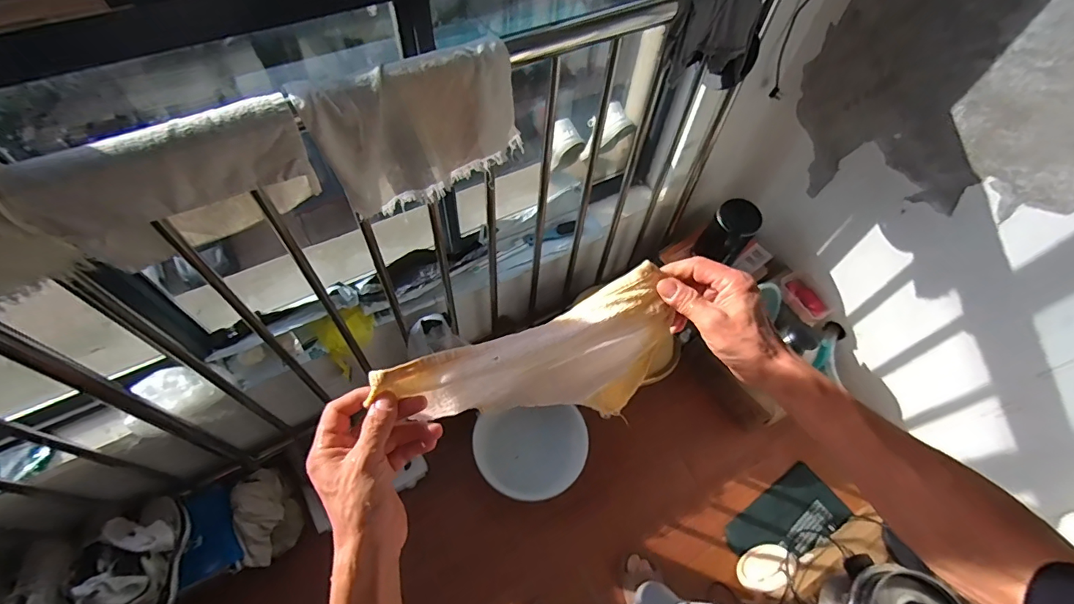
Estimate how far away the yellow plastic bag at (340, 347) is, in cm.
119.9
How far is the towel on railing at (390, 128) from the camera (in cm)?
73.8
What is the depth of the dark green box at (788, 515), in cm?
139.5
